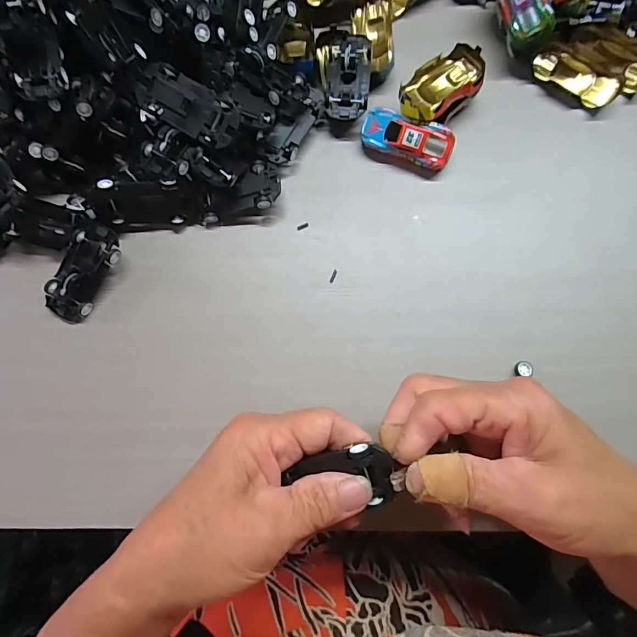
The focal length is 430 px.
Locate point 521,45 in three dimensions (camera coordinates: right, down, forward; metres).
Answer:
(0.144, -0.193, 0.303)

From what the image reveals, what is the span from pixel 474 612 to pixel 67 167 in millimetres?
394

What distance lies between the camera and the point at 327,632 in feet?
0.80

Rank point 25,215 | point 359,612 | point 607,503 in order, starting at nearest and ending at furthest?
1. point 607,503
2. point 359,612
3. point 25,215

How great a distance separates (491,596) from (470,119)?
1.088ft

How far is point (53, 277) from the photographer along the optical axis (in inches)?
10.90

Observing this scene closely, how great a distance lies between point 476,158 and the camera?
0.993ft

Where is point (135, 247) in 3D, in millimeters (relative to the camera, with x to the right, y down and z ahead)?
(-124, -48, 291)

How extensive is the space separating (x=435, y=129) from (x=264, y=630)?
33.6cm

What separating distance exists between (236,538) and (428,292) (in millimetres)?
187

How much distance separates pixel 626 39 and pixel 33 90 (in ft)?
1.33

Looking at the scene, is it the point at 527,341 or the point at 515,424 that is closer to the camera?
the point at 515,424

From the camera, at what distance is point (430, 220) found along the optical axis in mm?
295

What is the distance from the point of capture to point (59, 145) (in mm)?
279

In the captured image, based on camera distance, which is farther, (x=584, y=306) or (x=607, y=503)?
(x=584, y=306)

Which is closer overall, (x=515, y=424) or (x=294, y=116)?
(x=515, y=424)

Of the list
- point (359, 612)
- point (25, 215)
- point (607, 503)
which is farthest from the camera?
point (25, 215)

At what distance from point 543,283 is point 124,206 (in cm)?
28.3

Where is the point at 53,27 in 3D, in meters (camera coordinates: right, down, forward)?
(-0.160, -0.176, 0.259)

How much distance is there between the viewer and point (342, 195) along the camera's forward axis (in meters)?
0.30

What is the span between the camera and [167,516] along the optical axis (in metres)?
0.18

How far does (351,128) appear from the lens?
0.31 m

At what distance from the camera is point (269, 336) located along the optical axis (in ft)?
0.90
